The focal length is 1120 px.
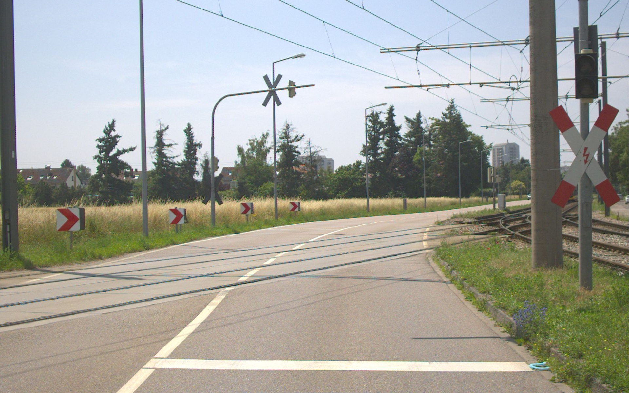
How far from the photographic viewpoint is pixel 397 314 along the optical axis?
524 inches

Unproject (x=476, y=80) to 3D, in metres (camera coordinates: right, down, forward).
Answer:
(6.55, -4.44, 44.81)

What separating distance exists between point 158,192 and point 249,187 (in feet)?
55.5

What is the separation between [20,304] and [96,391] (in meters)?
6.70

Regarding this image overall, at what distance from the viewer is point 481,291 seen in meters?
15.0

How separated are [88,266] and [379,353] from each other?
13.2 meters

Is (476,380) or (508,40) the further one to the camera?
(508,40)

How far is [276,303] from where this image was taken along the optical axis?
46.9 ft

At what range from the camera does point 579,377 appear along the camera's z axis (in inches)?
333

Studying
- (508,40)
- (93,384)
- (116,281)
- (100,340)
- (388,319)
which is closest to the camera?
(93,384)

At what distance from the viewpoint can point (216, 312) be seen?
1330cm

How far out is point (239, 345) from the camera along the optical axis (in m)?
10.7

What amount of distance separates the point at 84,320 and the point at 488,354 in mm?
4723

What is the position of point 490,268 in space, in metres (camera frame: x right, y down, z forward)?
(2.83, 1.20, 17.80)

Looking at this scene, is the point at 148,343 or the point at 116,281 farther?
the point at 116,281

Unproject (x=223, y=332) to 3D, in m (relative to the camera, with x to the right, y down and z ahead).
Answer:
(-0.91, 1.43, 11.48)

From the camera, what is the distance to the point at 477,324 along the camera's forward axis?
1237 centimetres

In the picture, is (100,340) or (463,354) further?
(100,340)

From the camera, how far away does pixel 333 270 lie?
20.0 meters

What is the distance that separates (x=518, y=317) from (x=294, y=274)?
26.1 feet

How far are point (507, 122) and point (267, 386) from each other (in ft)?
208

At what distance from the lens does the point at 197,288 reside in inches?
651

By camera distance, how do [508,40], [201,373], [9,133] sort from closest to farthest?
[201,373] < [9,133] < [508,40]
